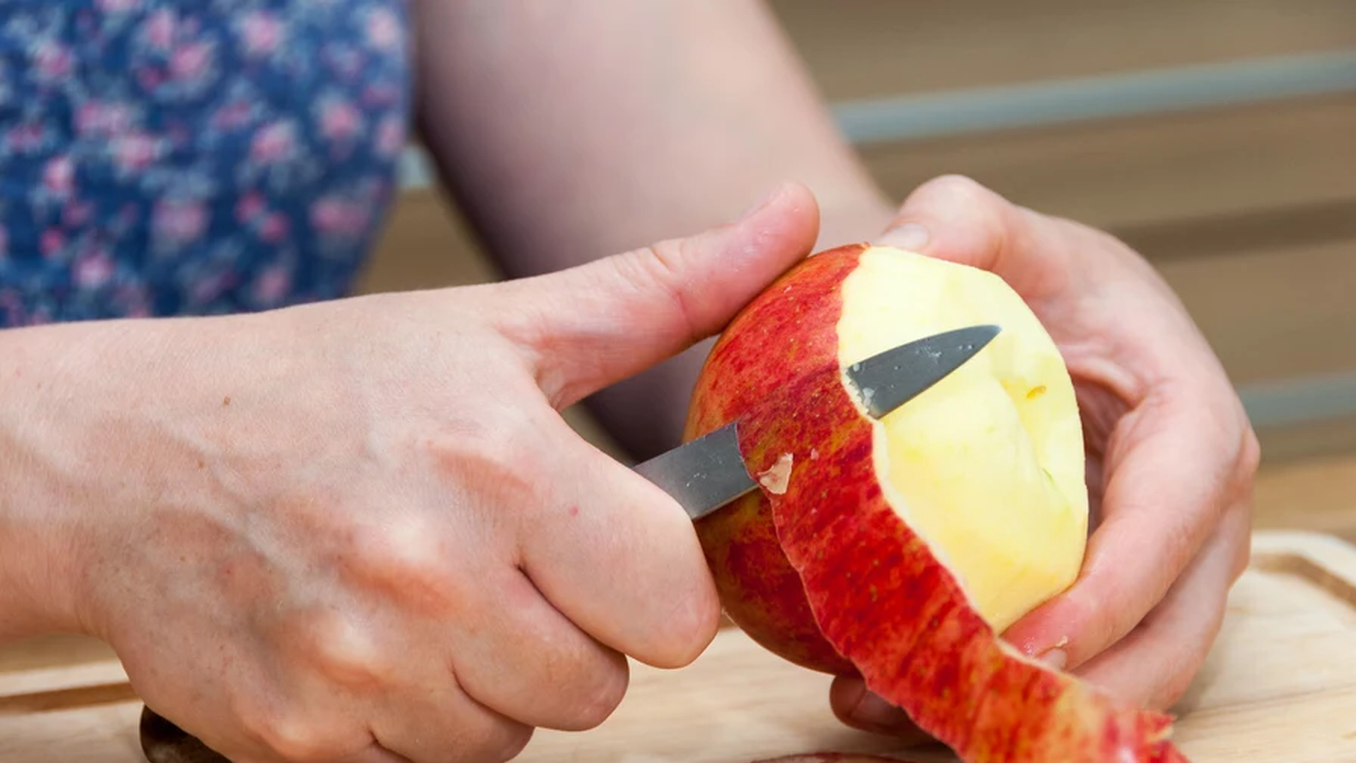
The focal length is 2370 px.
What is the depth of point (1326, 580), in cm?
55.9
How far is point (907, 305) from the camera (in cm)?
43.9
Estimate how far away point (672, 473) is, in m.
0.439
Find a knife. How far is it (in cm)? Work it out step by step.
Position in the image: (686, 480)
Endpoints: (152, 760), (995, 326)
Size in pixels = √((995 - 152)² + (760 - 326)²) = 948 px
Real size ≈ 17.5 cm
Depth = focal length × real size / size in pixels = 2370 × 17.5 / 948 = 43.8 cm
